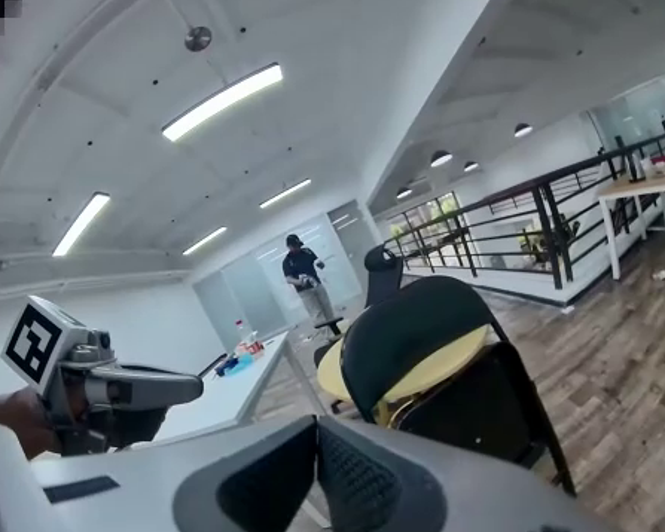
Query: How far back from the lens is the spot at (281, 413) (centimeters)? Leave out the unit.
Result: 175
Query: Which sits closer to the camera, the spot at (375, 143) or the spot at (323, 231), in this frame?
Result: spot at (375, 143)
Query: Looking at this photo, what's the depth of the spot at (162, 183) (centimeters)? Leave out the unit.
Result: 343
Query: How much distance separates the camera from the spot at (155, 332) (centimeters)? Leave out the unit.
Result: 384
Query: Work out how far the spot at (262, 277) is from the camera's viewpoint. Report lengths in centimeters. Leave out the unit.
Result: 583
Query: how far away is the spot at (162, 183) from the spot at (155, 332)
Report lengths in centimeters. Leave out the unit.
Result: 303
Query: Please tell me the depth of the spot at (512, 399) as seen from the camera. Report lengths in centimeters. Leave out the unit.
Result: 45
